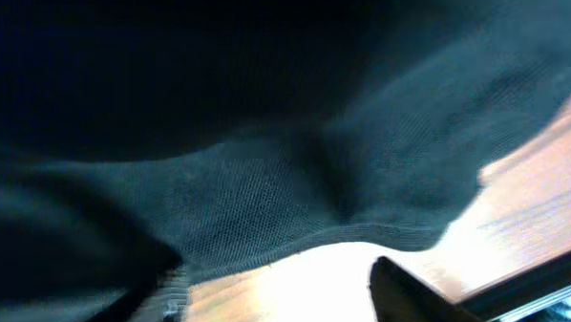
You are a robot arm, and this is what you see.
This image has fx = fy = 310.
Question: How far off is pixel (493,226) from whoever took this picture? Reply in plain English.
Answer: Pixel (493,226) has a depth from the camera of 166 millimeters.

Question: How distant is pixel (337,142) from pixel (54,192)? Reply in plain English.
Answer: The real-world distance between pixel (54,192) and pixel (337,142) is approximately 71 millimeters.

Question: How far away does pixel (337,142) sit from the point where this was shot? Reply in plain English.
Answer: Pixel (337,142) sits 87 millimeters from the camera.

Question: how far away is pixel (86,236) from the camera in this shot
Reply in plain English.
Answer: In this image, the depth of pixel (86,236) is roughly 80 millimeters.

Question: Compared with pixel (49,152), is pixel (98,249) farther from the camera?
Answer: yep

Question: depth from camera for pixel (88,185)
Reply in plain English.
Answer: Pixel (88,185) has a depth from the camera of 71 millimeters.

